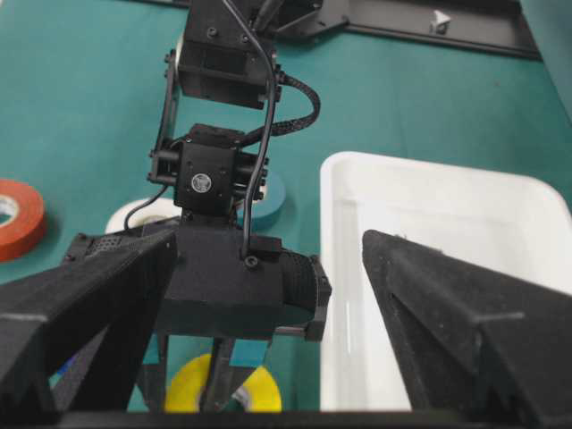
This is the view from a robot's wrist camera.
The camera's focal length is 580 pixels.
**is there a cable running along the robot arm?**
yes, a black one

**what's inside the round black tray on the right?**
the tray on the right is actually white and rectangular, and it has some small dark thing in it.

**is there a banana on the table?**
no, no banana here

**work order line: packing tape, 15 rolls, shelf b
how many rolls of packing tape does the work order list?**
15 rolls

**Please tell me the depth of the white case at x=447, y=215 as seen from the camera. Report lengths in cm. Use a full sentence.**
The distance from the camera to the white case at x=447, y=215 is 54cm.

